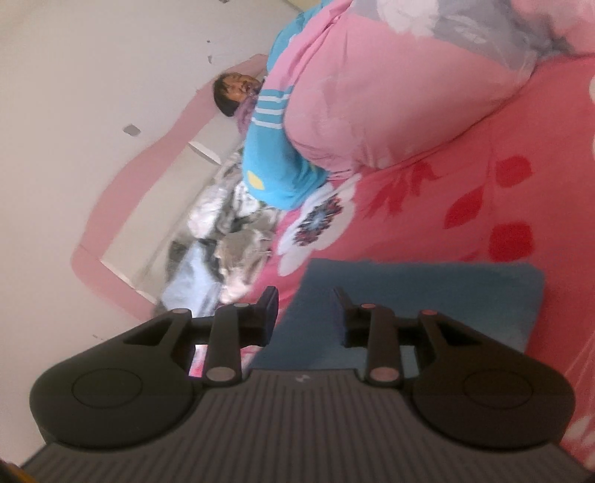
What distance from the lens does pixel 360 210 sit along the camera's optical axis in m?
0.45

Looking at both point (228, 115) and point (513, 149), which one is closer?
point (513, 149)

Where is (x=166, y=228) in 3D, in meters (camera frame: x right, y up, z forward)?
(-0.538, 0.002, 1.010)

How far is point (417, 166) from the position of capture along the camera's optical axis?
14.91 inches

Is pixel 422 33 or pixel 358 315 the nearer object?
pixel 358 315

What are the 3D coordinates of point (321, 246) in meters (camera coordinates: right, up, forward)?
(0.032, -0.030, 0.475)

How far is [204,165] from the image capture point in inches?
44.56

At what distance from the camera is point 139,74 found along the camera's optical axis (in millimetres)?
1091

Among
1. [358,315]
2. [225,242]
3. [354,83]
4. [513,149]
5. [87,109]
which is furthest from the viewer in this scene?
[87,109]

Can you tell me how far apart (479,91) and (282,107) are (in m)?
0.32

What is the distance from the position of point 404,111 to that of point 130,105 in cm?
128.8

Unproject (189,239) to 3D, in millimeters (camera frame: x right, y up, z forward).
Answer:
(-446, -40, 1034)

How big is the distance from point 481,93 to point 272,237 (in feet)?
1.83

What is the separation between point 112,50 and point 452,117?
164.3 cm

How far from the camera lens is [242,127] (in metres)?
1.08

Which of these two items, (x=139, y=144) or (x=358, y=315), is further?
(x=139, y=144)

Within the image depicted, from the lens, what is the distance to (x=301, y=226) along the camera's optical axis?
0.60m

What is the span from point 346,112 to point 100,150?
113.4 cm

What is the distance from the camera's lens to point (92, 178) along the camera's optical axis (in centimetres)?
92.4

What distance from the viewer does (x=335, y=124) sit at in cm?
39.7

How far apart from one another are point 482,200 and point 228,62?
1557 mm

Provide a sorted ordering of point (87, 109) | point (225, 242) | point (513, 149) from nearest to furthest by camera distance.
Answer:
point (513, 149) < point (225, 242) < point (87, 109)

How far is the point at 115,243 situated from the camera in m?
0.91
